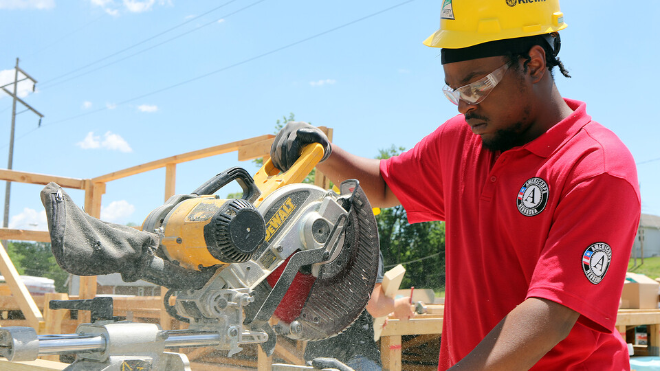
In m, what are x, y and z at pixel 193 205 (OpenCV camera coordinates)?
(-0.37, 0.05, 1.50)

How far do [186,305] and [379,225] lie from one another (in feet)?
82.5

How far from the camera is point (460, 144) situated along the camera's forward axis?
1.79 meters

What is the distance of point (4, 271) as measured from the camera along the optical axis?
14.9 ft

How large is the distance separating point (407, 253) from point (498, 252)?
26.2m

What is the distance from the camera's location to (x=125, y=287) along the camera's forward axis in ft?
71.5

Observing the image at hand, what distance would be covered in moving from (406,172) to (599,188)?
2.73ft

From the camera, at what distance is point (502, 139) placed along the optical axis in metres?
1.59

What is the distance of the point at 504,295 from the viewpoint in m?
1.50

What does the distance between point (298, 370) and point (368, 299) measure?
0.48 m

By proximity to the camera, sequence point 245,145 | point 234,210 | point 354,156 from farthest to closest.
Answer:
1. point 245,145
2. point 354,156
3. point 234,210

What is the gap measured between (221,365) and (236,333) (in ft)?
9.60

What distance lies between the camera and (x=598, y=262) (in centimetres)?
124

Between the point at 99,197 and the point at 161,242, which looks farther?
the point at 99,197

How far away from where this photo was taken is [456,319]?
5.32 ft

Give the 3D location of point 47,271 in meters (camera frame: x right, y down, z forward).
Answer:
(-16.21, 4.91, 32.03)

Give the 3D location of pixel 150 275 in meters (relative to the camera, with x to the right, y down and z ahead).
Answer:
(-0.45, 0.22, 1.39)

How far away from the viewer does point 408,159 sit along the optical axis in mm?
2020

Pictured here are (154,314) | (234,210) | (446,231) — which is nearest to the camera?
(234,210)

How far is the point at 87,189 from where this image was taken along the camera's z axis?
5625 mm

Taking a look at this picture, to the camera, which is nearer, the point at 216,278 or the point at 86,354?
the point at 86,354

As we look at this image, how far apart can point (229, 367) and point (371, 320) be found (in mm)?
1429
